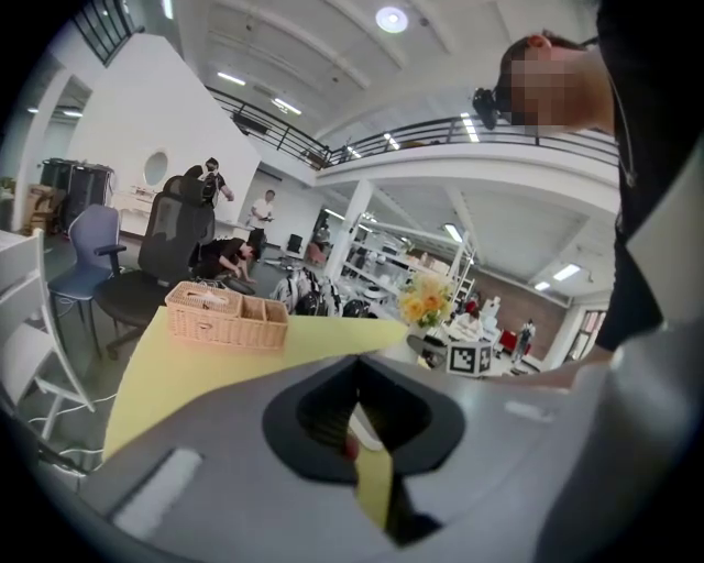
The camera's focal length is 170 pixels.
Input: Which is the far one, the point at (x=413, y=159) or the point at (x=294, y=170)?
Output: Checking the point at (x=413, y=159) against the point at (x=294, y=170), the farther from the camera turns out to be the point at (x=294, y=170).
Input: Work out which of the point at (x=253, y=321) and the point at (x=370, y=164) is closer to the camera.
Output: The nearer to the camera, of the point at (x=253, y=321) and the point at (x=370, y=164), is the point at (x=253, y=321).
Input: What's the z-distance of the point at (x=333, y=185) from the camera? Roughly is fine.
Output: In this image, the depth of the point at (x=333, y=185) is roughly 3.9 m.
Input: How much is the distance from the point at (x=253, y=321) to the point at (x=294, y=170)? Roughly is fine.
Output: In the real scene, the point at (x=253, y=321) and the point at (x=294, y=170) are separated by 4.9 m, point to point.
